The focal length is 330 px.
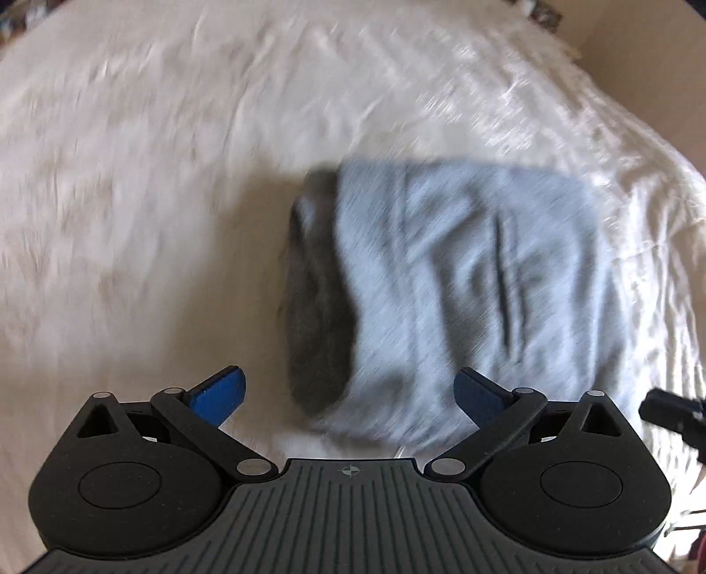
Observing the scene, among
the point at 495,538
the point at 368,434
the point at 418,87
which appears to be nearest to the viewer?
the point at 495,538

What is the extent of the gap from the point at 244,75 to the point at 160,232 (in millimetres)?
206

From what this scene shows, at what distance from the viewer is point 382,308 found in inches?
7.32

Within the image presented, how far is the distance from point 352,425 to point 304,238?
0.113m

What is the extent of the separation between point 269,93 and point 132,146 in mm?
136

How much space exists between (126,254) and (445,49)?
0.532 metres

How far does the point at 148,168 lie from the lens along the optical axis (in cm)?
20.4

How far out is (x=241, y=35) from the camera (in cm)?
31.9

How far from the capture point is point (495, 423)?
7.6 cm

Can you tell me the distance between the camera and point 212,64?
278 mm

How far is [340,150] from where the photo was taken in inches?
9.73

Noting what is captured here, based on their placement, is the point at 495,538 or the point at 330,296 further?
the point at 330,296

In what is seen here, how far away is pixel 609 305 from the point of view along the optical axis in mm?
234

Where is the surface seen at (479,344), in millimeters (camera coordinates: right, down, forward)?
(78, 29, 190)

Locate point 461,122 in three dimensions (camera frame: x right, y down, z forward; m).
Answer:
(0.116, -0.185, 0.303)

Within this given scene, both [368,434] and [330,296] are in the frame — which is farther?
[330,296]

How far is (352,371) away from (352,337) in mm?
18

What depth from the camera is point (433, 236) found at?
217 millimetres

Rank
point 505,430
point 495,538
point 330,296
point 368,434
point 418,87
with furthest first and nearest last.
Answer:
point 418,87 → point 330,296 → point 368,434 → point 505,430 → point 495,538

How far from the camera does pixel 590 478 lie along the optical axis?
4.8 centimetres

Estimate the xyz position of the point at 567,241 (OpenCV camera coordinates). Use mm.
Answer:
(194, -50, 248)

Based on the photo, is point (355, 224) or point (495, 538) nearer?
point (495, 538)

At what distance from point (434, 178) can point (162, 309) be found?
0.209m
